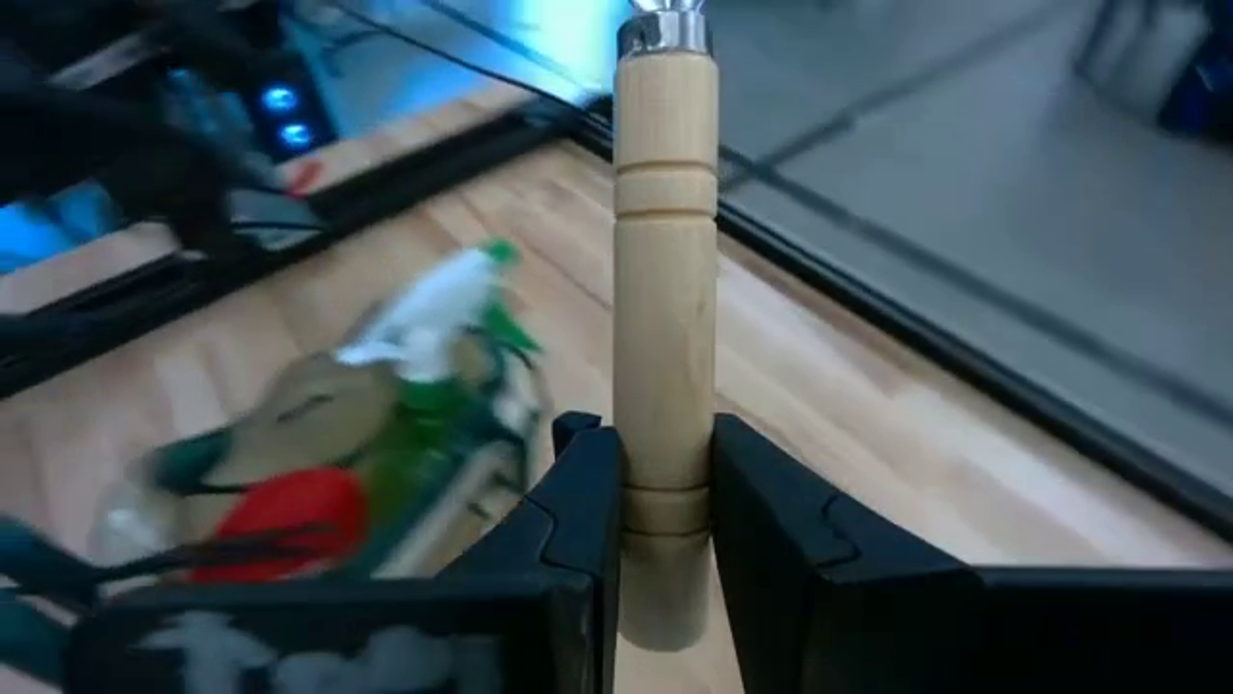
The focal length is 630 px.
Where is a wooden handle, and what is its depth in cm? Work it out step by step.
Location: (665, 80)
Opposite edges: (662, 648), (666, 53)
Size in pixels = sqrt((666 - 662)**2 + (648 - 53)**2) = 595 px
True size ~ 9.1 cm
Depth = focal length * true size / size in pixels = 630 * 9.1 / 595 = 9.6 cm
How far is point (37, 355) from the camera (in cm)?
49.1
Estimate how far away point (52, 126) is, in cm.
25.3
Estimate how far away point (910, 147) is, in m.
2.141
